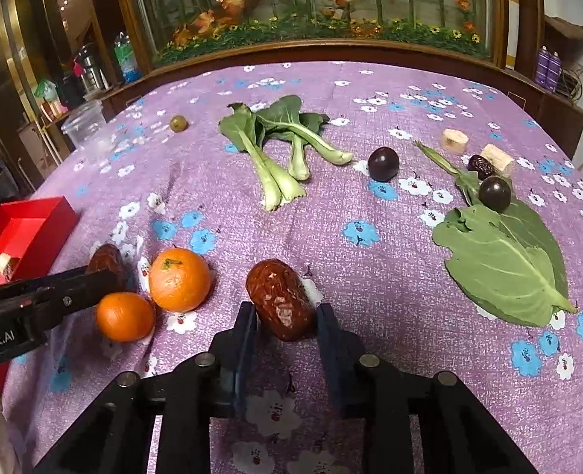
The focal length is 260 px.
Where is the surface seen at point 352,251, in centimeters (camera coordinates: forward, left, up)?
(15.5, -3.7, -0.9)

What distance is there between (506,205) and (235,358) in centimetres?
21.1

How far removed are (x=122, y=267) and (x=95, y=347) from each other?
0.061m

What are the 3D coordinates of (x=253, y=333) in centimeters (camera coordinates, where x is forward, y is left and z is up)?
(10.5, 1.6, -4.1)

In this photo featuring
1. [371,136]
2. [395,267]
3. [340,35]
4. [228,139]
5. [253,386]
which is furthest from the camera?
[340,35]

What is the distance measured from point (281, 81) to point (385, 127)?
0.241 meters

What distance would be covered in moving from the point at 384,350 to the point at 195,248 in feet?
0.437

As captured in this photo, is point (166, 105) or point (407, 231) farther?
point (166, 105)

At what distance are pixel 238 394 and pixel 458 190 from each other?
0.214 m

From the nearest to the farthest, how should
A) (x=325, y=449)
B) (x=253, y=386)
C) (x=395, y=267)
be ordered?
(x=325, y=449) < (x=253, y=386) < (x=395, y=267)

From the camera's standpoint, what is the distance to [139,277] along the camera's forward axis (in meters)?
0.149

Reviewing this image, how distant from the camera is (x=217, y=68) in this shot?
105.0 cm

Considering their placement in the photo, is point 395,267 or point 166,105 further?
point 166,105

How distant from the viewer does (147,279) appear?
0.148 m

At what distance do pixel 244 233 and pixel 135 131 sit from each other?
0.350 meters

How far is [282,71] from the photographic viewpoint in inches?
17.52

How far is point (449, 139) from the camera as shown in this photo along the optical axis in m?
0.214

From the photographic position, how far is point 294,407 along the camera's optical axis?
102mm

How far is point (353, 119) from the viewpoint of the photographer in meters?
0.279

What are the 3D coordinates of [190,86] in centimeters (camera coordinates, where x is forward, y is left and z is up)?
(47.7, 21.9, 33.3)

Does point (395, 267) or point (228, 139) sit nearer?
point (395, 267)

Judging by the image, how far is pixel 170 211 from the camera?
0.661ft

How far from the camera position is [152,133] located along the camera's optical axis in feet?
1.092
